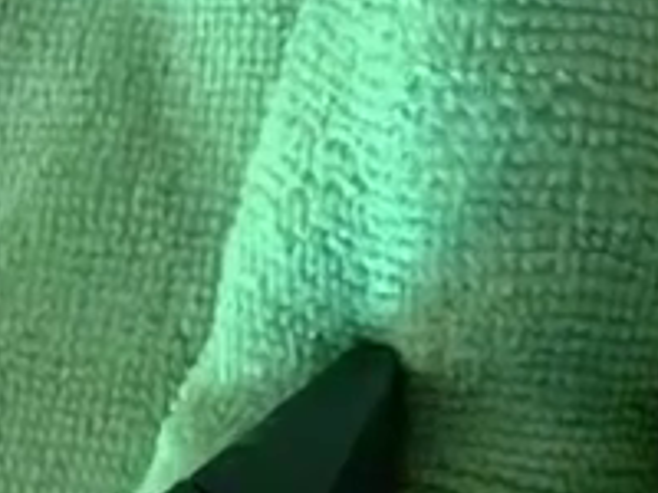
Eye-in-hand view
Which has the larger depth value, the spot at pixel (564, 205) or the spot at pixel (100, 234)? Use a full sentence.
Between the spot at pixel (564, 205) and the spot at pixel (100, 234), the greater distance from the camera belongs to the spot at pixel (100, 234).
Measure how far the roll at (547, 14) and the spot at pixel (100, 234) are from each other. (in centimeters) Use a full sentence.
The roll at (547, 14) and the spot at pixel (100, 234) sit about 5.6cm from each other.
Depth to the spot at pixel (656, 346), please. (in centimeters) Use a full sentence.
The z-distance from the camera to the spot at pixel (656, 346) is 9.8cm.
What distance is there between the spot at pixel (333, 402) and the spot at pixel (544, 294) in centimeters? Use a full sentence.
The distance from the spot at pixel (333, 402) to the spot at pixel (544, 294) is 2.2cm.
